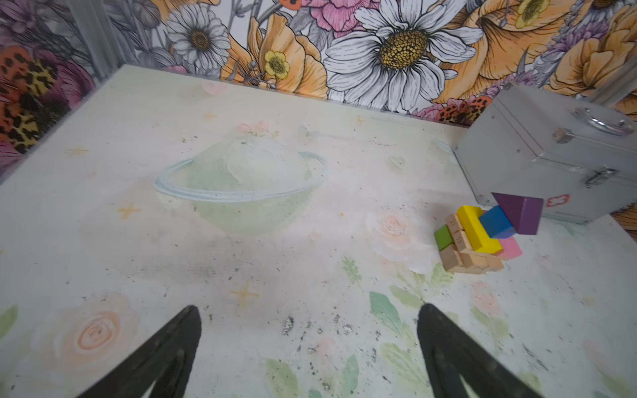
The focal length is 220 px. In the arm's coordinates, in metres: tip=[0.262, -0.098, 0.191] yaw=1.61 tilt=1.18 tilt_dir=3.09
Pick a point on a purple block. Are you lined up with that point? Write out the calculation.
Purple block: pixel (521, 208)
Going straight down, the gripper lands at: (272, 366)
Error right in the picture ≈ 0.264 m
Error up in the picture ≈ 0.130 m
Picture right, in the arm's axes = (cos(yaw), sin(yaw)) = (cos(1.61), sin(1.61)) = (-0.039, 0.999)
Picture up, in the arm's axes = (-sin(yaw), cos(yaw)) = (-0.999, -0.039)
Move = error right · picture right + error up · picture up = 0.264 · (-0.039, 0.999) + 0.130 · (-0.999, -0.039) = (-0.140, 0.259) m
Goal = tip + move = (0.262, -0.098) + (-0.140, 0.259) = (0.122, 0.161) m
Distance to move = √((-0.140)² + 0.259²) = 0.294 m
Lined up (within 0.02 m)? 0.294 ≥ 0.02, so no
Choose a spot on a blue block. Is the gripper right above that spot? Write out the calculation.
Blue block: pixel (496, 224)
Going straight down, the gripper lands at: (272, 366)
Error right in the picture ≈ 0.260 m
Error up in the picture ≈ 0.129 m
Picture right, in the arm's axes = (cos(yaw), sin(yaw)) = (cos(1.61), sin(1.61)) = (-0.039, 0.999)
Picture up, in the arm's axes = (-sin(yaw), cos(yaw)) = (-0.999, -0.039)
Move = error right · picture right + error up · picture up = 0.260 · (-0.039, 0.999) + 0.129 · (-0.999, -0.039) = (-0.139, 0.255) m
Goal = tip + move = (0.262, -0.098) + (-0.139, 0.255) = (0.123, 0.157) m
Distance to move = √((-0.139)² + 0.255²) = 0.290 m
Lined up (within 0.02 m)? 0.290 ≥ 0.02, so no
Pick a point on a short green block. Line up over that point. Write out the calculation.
Short green block: pixel (443, 235)
Going straight down, the gripper lands at: (272, 366)
Error right in the picture ≈ 0.247 m
Error up in the picture ≈ 0.152 m
Picture right, in the arm's axes = (cos(yaw), sin(yaw)) = (cos(1.61), sin(1.61)) = (-0.039, 0.999)
Picture up, in the arm's axes = (-sin(yaw), cos(yaw)) = (-0.999, -0.039)
Move = error right · picture right + error up · picture up = 0.247 · (-0.039, 0.999) + 0.152 · (-0.999, -0.039) = (-0.161, 0.241) m
Goal = tip + move = (0.262, -0.098) + (-0.161, 0.241) = (0.101, 0.143) m
Distance to move = √((-0.161)² + 0.241²) = 0.290 m
Lined up before the move (within 0.02 m)? 0.290 ≥ 0.02, so no
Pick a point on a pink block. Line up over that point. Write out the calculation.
Pink block: pixel (512, 252)
Going straight down, the gripper lands at: (272, 366)
Error right in the picture ≈ 0.287 m
Error up in the picture ≈ 0.105 m
Picture right, in the arm's axes = (cos(yaw), sin(yaw)) = (cos(1.61), sin(1.61)) = (-0.039, 0.999)
Picture up, in the arm's axes = (-sin(yaw), cos(yaw)) = (-0.999, -0.039)
Move = error right · picture right + error up · picture up = 0.287 · (-0.039, 0.999) + 0.105 · (-0.999, -0.039) = (-0.116, 0.283) m
Goal = tip + move = (0.262, -0.098) + (-0.116, 0.283) = (0.146, 0.185) m
Distance to move = √((-0.116)² + 0.283²) = 0.306 m
Lined up before the move (within 0.02 m)? 0.306 ≥ 0.02, so no
